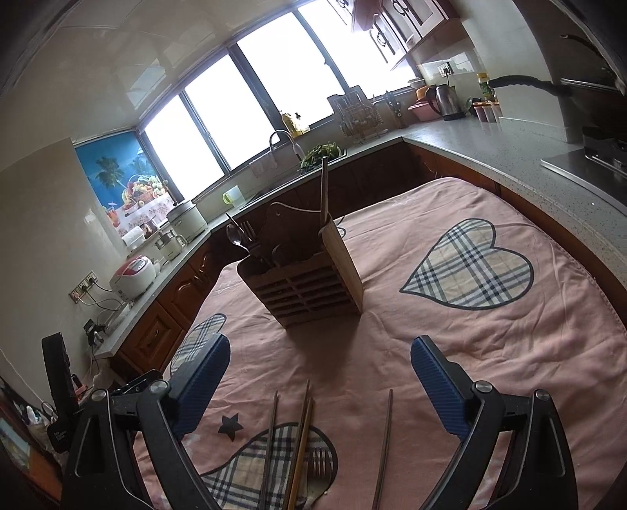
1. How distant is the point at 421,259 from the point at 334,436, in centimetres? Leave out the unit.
29.8
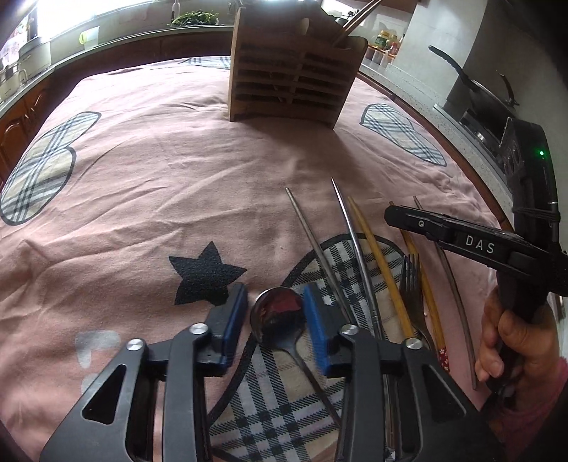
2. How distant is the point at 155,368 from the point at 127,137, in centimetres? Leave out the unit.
22.4
